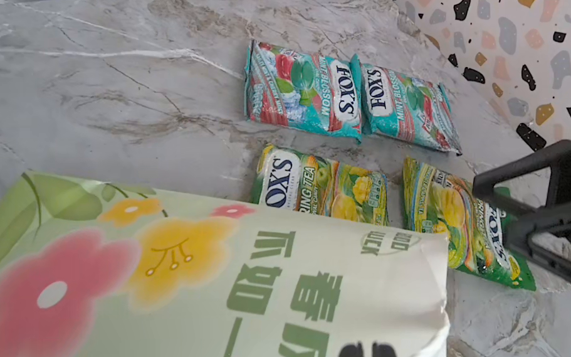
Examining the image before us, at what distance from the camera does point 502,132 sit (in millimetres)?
616

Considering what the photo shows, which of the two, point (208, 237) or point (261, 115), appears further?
point (261, 115)

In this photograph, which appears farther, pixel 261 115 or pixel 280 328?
pixel 261 115

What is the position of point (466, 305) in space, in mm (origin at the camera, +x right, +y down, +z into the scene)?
(199, 130, 445)

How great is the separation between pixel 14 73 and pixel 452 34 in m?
0.65

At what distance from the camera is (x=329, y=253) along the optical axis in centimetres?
24.9

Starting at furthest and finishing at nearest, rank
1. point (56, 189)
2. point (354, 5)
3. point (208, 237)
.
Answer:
1. point (354, 5)
2. point (56, 189)
3. point (208, 237)

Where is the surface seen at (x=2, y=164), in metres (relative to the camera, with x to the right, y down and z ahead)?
(-0.232, -0.016, 0.419)

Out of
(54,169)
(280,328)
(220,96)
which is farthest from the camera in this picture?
(220,96)

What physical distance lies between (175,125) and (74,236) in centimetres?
20.9

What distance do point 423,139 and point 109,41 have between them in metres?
0.39

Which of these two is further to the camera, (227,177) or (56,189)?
(227,177)

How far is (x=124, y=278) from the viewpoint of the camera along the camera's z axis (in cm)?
26.0

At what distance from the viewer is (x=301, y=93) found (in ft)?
1.63

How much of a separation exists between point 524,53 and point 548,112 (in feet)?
0.34

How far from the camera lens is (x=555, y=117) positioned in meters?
0.63

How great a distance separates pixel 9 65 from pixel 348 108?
34.8 cm

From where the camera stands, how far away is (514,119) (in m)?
0.69

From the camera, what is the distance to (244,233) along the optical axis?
0.27 m

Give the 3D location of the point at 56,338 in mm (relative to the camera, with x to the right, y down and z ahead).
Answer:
(-108, 71, 245)

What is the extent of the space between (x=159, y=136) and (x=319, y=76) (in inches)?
7.57

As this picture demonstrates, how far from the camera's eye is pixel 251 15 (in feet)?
2.01

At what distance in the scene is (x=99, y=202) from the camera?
308 millimetres
